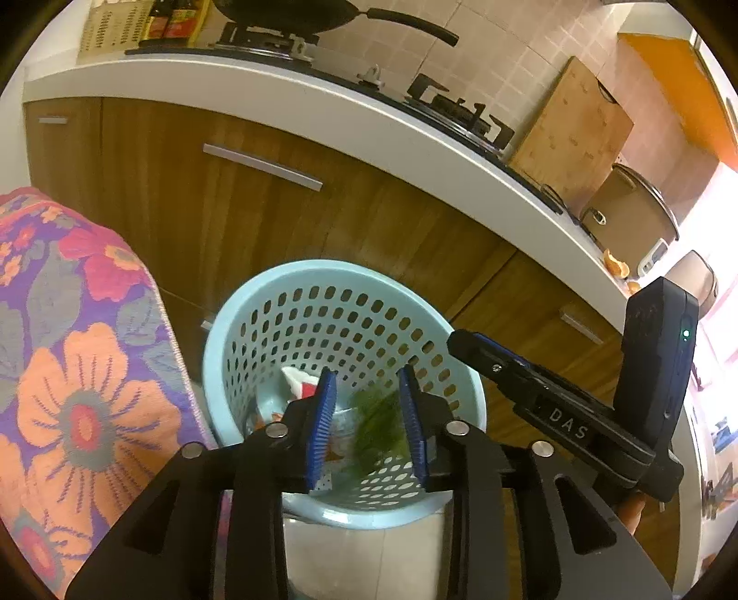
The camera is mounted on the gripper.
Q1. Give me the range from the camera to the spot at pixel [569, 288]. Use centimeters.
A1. ~32.5cm

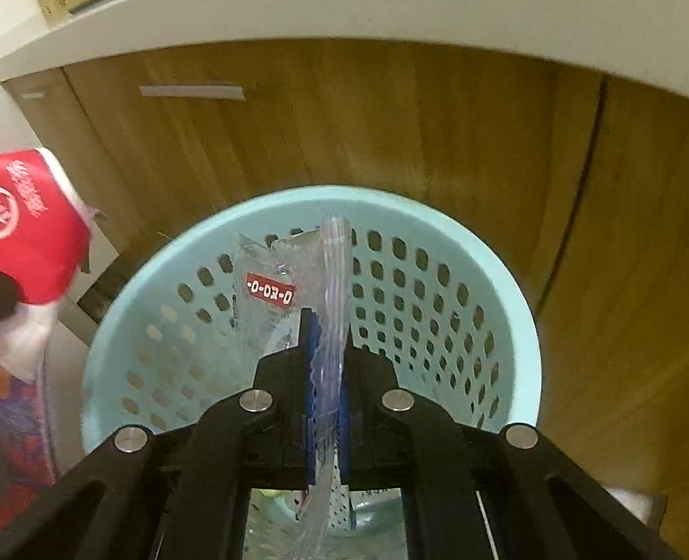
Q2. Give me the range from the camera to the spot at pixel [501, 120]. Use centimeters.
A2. ~19.6cm

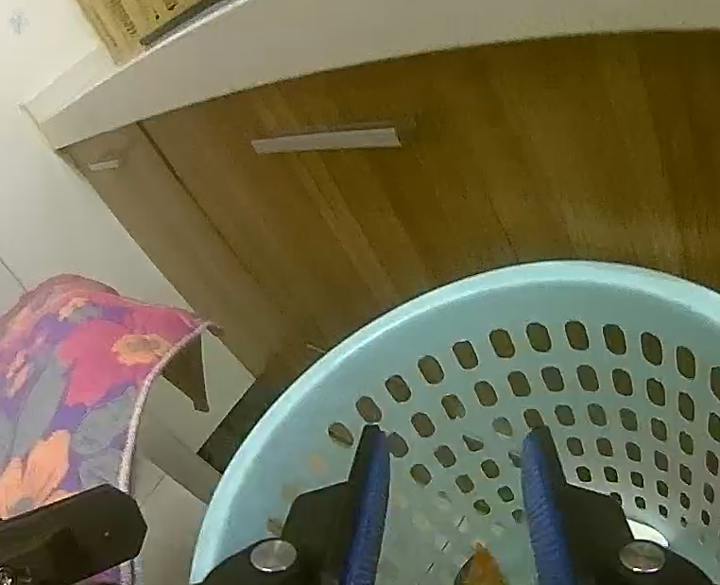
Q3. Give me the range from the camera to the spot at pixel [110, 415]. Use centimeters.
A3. ~27.3cm

